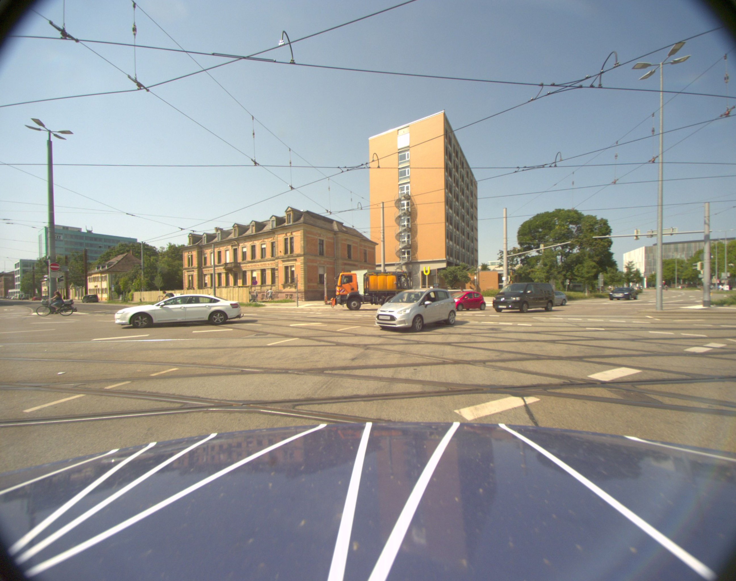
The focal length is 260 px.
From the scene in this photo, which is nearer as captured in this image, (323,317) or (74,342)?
(74,342)

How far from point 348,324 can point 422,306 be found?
13.6 feet

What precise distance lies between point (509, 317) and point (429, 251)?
43141 mm

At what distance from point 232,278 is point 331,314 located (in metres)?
36.8

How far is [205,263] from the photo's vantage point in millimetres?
51935

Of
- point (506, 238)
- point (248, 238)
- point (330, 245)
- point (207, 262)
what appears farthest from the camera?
point (207, 262)

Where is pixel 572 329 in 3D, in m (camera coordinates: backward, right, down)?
(-9.53, 7.49, 1.34)

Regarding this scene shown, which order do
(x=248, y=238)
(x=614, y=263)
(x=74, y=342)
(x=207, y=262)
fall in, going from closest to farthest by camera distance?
(x=74, y=342), (x=248, y=238), (x=207, y=262), (x=614, y=263)

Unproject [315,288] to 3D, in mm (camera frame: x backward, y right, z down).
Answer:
(-37846, -7845, -696)

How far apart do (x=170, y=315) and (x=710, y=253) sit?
1314 inches

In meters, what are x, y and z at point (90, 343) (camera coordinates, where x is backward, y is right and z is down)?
(-8.68, -9.37, 1.68)

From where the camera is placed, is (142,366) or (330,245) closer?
(142,366)

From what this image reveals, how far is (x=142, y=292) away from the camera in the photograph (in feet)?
175

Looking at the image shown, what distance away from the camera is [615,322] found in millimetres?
11134

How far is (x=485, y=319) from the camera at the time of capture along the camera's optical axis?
1289cm

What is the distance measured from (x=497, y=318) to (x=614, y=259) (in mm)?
62651

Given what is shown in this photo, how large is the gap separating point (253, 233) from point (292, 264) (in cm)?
1154

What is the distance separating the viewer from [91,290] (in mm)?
72538

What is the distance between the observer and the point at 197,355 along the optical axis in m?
6.87

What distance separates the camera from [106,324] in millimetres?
13608

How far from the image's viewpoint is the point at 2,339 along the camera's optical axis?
9508 mm

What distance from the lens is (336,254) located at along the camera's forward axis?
41.7 m

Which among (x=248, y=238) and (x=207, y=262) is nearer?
(x=248, y=238)
